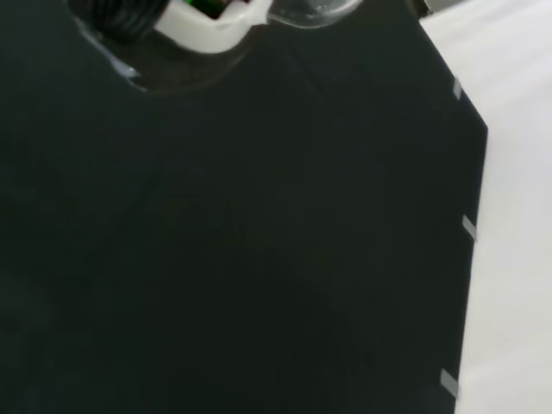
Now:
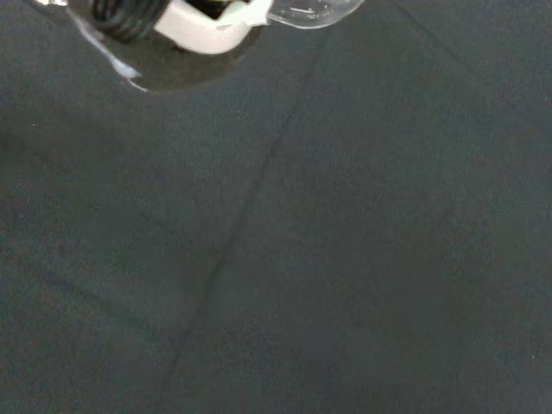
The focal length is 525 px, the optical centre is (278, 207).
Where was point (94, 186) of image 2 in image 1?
out of view
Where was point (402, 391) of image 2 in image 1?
[248, 401]
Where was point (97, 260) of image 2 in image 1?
out of view
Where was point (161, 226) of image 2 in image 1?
[42, 225]
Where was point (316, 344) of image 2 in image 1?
[178, 353]
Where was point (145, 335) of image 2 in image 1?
[10, 330]
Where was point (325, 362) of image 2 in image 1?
[183, 371]
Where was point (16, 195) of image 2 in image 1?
out of view
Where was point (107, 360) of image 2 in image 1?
out of view
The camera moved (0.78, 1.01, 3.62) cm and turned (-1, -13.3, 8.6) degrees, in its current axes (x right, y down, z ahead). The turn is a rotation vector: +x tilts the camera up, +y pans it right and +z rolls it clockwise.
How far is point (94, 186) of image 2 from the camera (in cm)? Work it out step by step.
Match in image 1: out of view, so can't triangulate
Depth ≈ 33.2 cm
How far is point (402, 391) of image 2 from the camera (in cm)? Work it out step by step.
Match in image 1: (248, 401)
Lens distortion: small
With the camera's turn undone = (248, 401) rotated by (1, 13.3, -8.6) degrees = (400, 388)
Disparity in y = 388 - 391 = -3 px, too small to triangulate
Depth ≈ 40.0 cm
